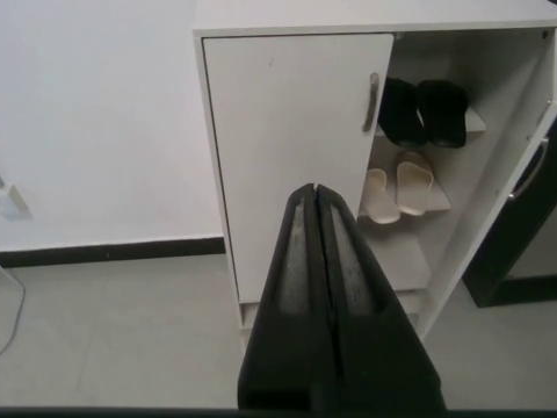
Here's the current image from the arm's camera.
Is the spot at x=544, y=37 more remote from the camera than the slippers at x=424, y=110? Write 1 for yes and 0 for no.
0
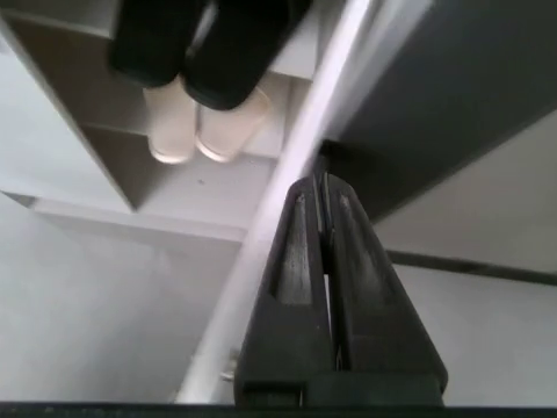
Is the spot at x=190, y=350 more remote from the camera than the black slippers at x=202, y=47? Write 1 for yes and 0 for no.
1
